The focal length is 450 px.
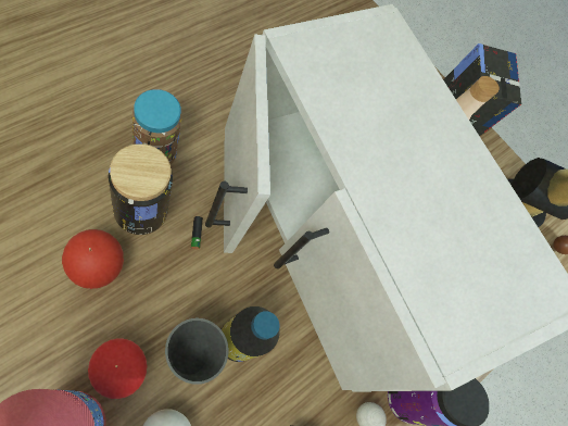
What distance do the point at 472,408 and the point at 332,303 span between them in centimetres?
20.0

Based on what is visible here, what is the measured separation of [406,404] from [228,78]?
602 millimetres

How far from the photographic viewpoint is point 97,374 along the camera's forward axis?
51.8cm

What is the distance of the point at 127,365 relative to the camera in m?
0.527

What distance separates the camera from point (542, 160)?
78.6cm

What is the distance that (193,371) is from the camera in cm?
60.8

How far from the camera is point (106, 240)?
573 mm

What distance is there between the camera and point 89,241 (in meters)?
0.561

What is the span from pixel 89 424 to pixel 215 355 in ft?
0.697

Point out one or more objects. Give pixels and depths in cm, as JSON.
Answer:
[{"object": "jar", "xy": [442, 406], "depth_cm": 56.9}]

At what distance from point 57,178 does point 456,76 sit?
0.681m

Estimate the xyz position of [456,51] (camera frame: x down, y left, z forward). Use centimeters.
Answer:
(-79.5, -83.1, 236.7)

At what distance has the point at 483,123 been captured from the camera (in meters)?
0.792

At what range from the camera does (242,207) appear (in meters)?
0.569

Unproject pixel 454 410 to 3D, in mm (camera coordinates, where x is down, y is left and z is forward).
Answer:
(235, -198, 565)
